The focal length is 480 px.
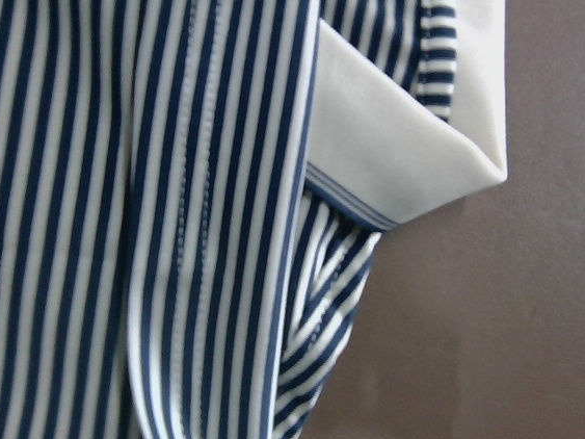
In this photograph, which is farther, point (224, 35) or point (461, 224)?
point (461, 224)

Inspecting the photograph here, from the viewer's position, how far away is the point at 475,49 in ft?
0.483

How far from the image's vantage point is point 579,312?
16.8 centimetres

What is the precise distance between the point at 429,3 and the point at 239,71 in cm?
6.3

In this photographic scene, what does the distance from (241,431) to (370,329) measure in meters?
0.050

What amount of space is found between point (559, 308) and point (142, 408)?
0.140m

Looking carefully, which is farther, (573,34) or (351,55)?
(573,34)

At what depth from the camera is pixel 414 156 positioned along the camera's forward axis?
0.457 feet

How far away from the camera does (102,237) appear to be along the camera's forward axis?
0.134 metres

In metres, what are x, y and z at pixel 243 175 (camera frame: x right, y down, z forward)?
(-0.013, -0.012, 0.132)

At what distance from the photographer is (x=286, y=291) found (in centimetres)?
13.7

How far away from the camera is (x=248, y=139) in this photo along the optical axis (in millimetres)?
132

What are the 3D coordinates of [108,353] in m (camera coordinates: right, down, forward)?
(-0.051, 0.037, 0.134)

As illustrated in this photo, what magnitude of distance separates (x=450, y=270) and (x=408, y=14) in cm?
8.3

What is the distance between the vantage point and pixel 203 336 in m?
0.134

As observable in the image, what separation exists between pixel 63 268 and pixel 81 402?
0.037m

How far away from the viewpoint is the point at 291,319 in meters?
0.138

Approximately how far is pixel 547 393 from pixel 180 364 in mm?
126

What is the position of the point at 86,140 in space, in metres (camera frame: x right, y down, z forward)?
(-0.056, -0.022, 0.133)

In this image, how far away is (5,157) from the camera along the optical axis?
0.130 m
